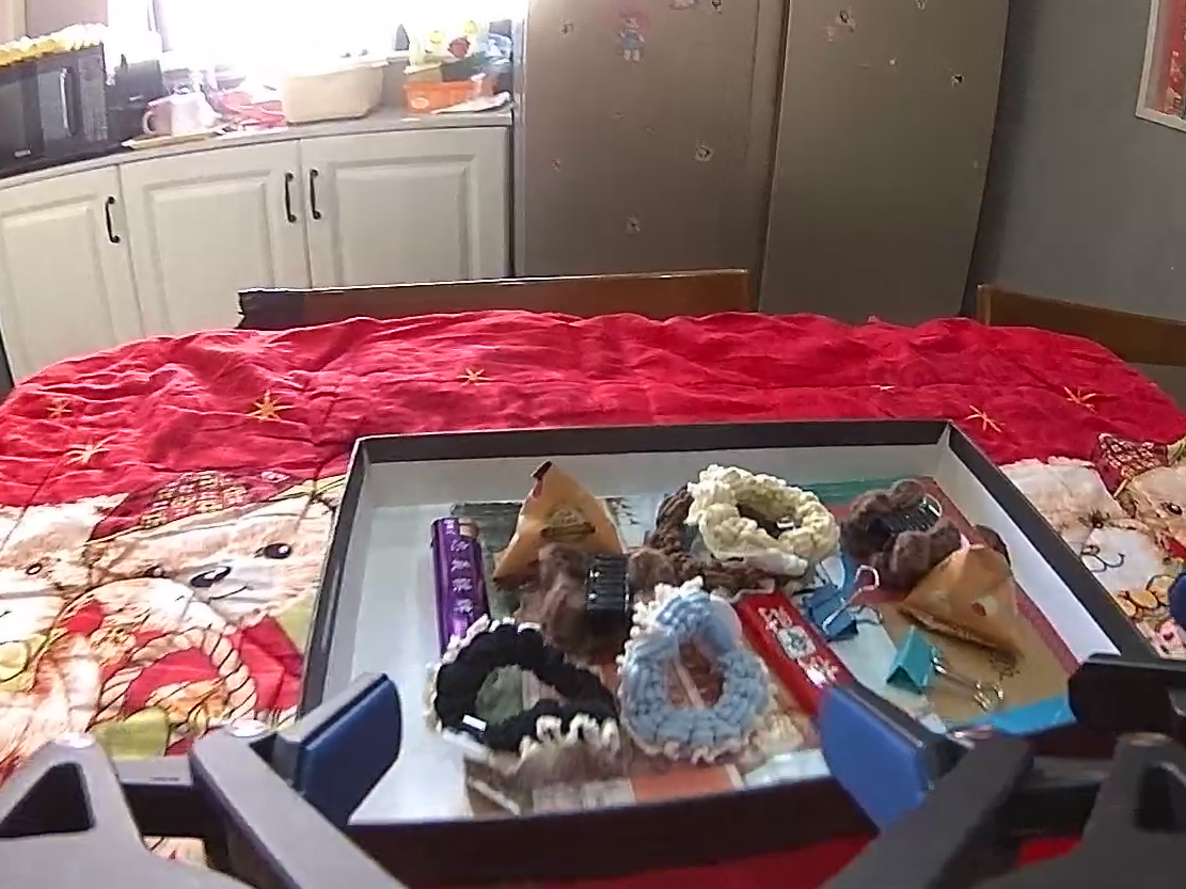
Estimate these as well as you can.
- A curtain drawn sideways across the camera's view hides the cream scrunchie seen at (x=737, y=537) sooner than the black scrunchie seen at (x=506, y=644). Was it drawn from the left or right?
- right
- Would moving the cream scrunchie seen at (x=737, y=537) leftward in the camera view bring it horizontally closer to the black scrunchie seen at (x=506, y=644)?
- yes
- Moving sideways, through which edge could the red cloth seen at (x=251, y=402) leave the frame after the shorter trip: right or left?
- left
